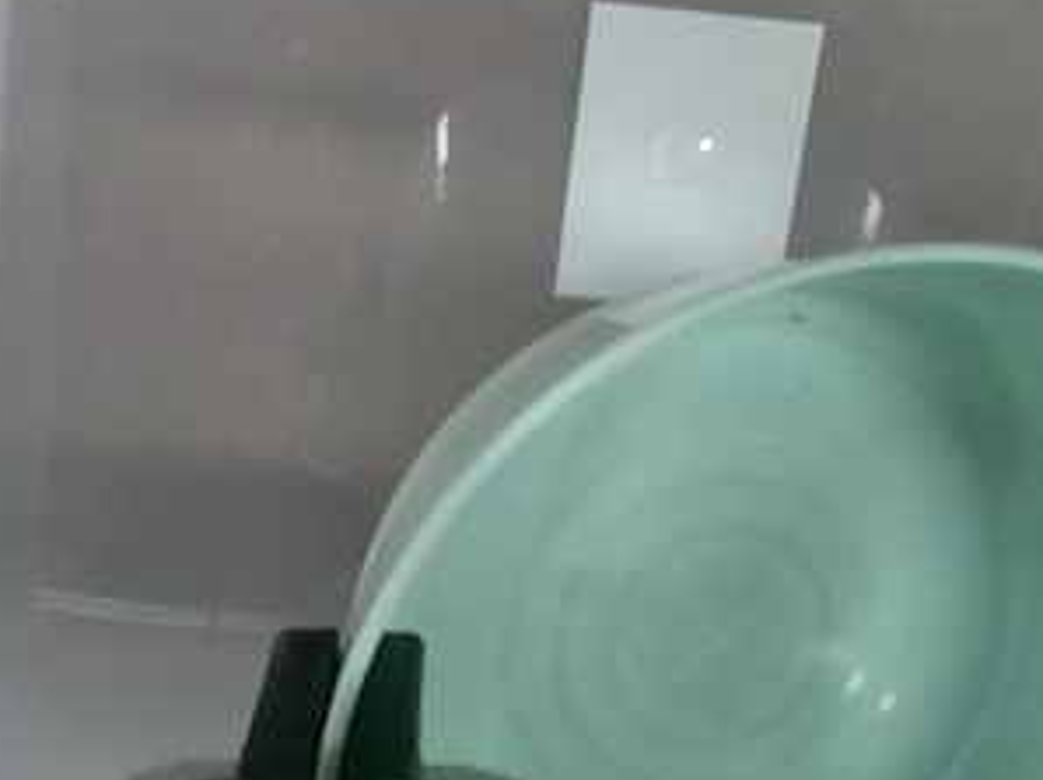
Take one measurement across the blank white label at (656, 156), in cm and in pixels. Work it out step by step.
Actual size ≈ 3.5 cm
Opposite edges: (573, 145), (799, 175)
Apparent size = √((799 − 573)² + (175 − 145)²) = 228 px
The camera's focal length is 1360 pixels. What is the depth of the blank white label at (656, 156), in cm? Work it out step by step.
Distance from the camera = focal length × actual size ÷ apparent size = 1360 × 3.5 ÷ 228 = 20.9 cm
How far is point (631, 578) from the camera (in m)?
0.186
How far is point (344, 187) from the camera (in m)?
0.208
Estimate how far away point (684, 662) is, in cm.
19.0
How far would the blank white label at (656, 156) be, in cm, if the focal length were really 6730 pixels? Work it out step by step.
Distance from the camera = focal length × actual size ÷ apparent size = 6730 × 3.5 ÷ 228 = 103.3 cm
